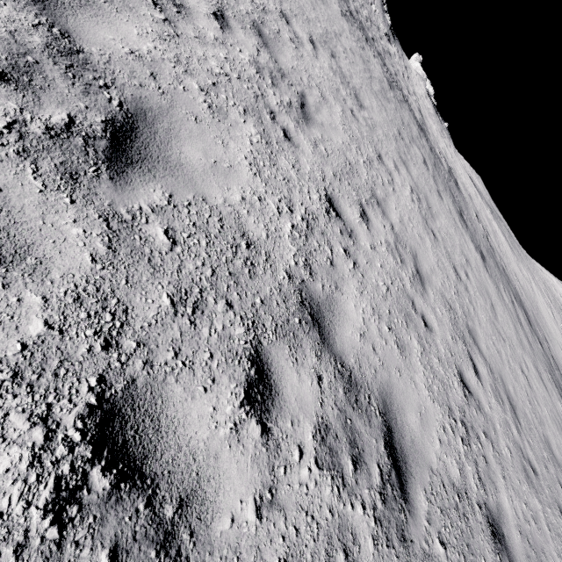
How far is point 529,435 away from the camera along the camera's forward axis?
6.74 m

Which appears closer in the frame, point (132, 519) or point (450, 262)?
point (132, 519)

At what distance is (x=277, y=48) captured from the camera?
591 centimetres

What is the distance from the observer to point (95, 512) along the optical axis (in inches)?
52.4

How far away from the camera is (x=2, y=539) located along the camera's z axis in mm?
1123

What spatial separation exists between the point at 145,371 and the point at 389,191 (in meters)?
6.99

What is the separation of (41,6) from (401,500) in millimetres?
5700

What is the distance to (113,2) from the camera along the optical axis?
10.2 feet

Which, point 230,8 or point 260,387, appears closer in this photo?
point 260,387

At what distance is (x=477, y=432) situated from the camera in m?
4.75

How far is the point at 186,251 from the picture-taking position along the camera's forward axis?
7.77 ft

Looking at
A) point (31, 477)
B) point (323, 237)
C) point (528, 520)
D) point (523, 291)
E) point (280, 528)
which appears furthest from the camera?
point (523, 291)

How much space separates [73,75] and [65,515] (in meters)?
3.12

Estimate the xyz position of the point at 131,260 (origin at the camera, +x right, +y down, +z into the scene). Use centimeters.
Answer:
(-107, -15, 200)

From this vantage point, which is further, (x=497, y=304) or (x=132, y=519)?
(x=497, y=304)

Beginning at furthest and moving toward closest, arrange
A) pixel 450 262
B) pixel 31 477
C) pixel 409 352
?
pixel 450 262, pixel 409 352, pixel 31 477

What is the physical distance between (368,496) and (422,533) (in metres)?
0.91

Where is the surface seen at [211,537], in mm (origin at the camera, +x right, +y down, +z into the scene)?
(-397, 1462, 1600)

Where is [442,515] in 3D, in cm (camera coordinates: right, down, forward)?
(182, 265, 317)

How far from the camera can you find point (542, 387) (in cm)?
1009

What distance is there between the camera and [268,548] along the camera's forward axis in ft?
5.84

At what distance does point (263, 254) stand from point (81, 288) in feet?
5.65

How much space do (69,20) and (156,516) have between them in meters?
4.05
